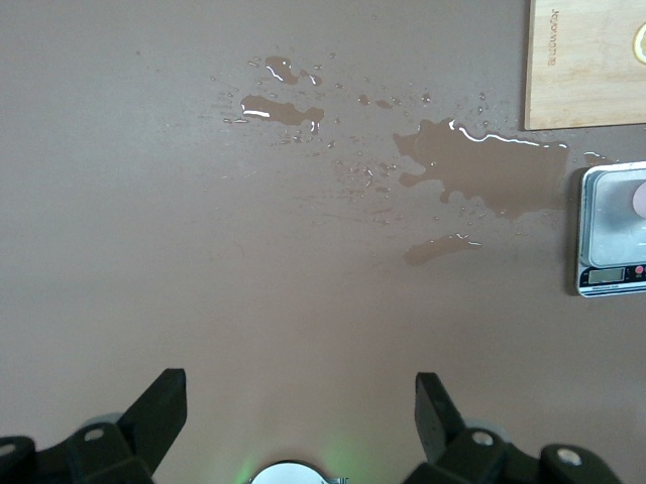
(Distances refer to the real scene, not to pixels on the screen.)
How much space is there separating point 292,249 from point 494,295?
334mm

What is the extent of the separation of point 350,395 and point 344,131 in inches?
17.21

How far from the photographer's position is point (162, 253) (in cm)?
61.0

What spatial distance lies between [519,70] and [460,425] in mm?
580

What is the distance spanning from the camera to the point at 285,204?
594mm

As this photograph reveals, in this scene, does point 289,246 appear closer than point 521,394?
Yes

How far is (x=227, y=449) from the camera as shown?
69.5 centimetres

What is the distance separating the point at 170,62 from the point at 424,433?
22.88 inches

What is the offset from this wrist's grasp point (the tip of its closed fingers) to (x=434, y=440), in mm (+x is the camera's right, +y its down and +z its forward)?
(45, 0, -39)

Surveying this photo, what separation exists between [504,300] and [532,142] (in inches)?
9.84

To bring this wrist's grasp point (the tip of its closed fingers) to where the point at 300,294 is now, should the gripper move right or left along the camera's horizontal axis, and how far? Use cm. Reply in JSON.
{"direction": "left", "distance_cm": 3.1}

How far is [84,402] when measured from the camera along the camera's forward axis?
0.670m

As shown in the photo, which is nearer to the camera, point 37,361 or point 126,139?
point 126,139

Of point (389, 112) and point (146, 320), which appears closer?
point (389, 112)

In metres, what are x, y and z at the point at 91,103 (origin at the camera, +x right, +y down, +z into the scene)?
(-0.337, -0.205, 0.557)

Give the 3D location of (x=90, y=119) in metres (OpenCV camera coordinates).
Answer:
(-0.342, -0.184, 0.562)

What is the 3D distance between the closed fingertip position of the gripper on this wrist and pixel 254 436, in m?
0.603

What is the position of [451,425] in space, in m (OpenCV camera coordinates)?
(0.037, 0.053, 0.114)

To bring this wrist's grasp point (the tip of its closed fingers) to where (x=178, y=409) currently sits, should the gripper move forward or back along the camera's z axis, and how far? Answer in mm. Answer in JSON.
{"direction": "back", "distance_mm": 20}

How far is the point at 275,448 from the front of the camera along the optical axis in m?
0.696

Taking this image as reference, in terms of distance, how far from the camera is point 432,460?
0.111 metres

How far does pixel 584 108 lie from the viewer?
0.552 m

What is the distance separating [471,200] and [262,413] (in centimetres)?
49.9

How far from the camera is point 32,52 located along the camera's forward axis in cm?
54.0

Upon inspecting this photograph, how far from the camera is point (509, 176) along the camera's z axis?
58.6 cm
